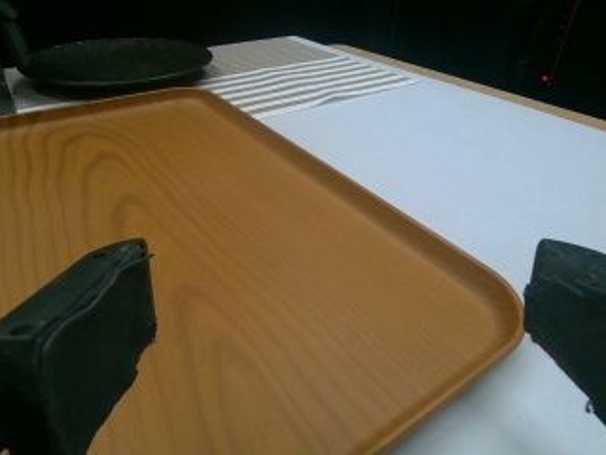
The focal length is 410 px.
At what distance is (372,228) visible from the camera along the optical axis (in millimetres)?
242

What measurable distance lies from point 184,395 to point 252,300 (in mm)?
53

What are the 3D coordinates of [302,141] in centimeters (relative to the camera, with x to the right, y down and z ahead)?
(-0.1, -7.3, 34.8)

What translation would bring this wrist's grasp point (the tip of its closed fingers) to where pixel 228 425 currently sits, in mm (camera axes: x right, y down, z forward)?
(-35, 62, 29)

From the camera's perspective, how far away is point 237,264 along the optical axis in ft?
0.69

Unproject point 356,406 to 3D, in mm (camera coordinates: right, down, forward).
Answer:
(20, 65, 149)

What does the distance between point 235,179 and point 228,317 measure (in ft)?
0.41

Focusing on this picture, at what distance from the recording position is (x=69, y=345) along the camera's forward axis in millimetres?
60

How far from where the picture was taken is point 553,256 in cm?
8.1

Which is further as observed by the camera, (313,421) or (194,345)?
(194,345)

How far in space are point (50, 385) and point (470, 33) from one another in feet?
5.57

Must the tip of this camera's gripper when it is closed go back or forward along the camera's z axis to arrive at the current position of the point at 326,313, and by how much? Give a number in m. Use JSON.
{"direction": "forward", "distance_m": 0.073}

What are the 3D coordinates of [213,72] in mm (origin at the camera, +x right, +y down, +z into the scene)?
(-111, -192, 509)

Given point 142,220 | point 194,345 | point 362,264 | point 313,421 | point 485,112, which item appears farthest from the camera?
point 485,112

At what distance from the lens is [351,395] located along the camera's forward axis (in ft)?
0.50

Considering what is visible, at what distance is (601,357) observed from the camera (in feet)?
0.23

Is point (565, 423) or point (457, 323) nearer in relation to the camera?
point (565, 423)

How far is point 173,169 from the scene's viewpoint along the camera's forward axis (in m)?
0.29

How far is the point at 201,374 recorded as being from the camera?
158 millimetres

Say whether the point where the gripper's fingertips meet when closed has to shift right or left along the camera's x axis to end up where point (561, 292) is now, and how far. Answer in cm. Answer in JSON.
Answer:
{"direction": "right", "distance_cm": 4.1}

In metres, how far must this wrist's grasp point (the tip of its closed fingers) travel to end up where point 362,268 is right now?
0.10

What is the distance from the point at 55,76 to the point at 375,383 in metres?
0.47

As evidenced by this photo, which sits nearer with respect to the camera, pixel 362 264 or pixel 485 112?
pixel 362 264

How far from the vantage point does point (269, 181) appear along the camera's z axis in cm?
28.2

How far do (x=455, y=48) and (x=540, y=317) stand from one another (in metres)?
1.64

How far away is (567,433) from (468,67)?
1.61 meters

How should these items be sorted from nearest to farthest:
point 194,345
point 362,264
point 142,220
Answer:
1. point 194,345
2. point 362,264
3. point 142,220
